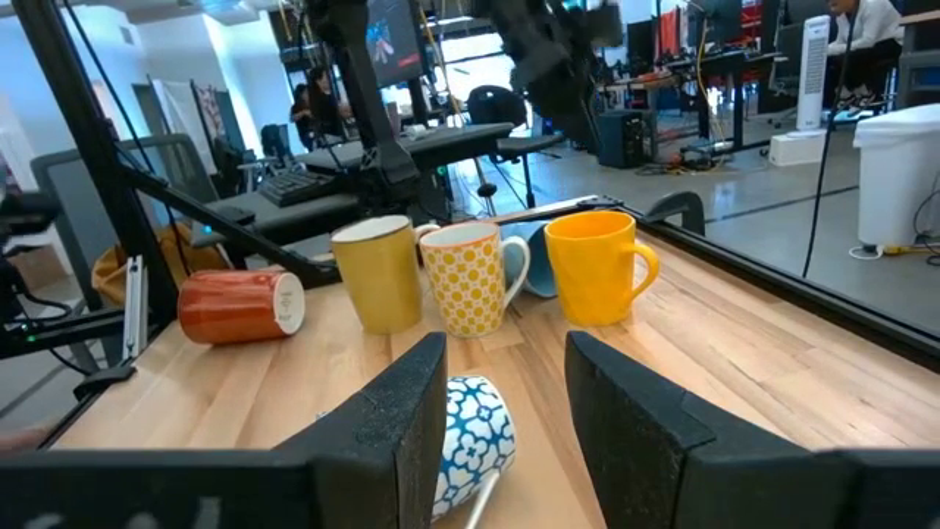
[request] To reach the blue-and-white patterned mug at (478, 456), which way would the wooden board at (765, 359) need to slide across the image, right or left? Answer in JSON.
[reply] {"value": "left"}
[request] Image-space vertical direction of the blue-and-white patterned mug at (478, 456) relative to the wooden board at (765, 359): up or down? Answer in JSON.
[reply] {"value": "down"}
